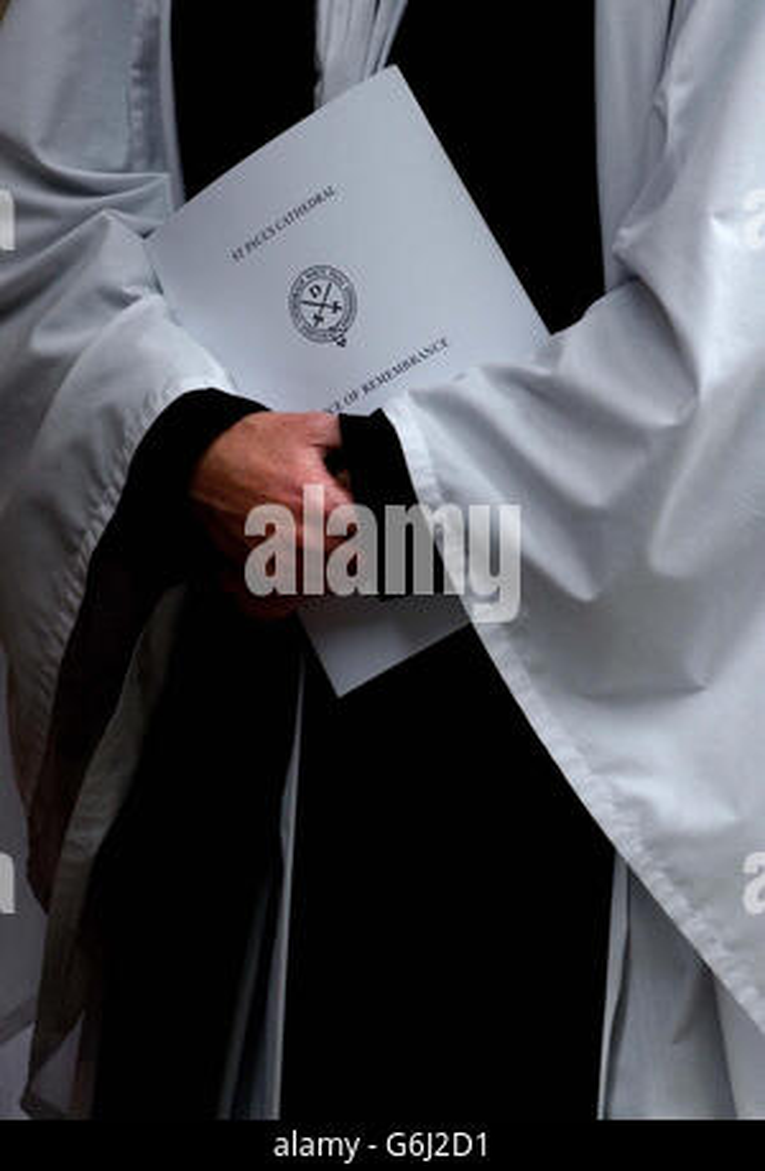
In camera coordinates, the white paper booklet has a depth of 1.2 metres.
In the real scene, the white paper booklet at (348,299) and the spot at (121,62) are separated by 0.2 metres, point to point.
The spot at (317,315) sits 1.2 metres from the camera.
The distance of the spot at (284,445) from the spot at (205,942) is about 0.2 metres.
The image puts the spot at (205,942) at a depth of 1.2 metres.
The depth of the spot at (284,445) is 1.2 metres.
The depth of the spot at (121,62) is 1.3 metres.
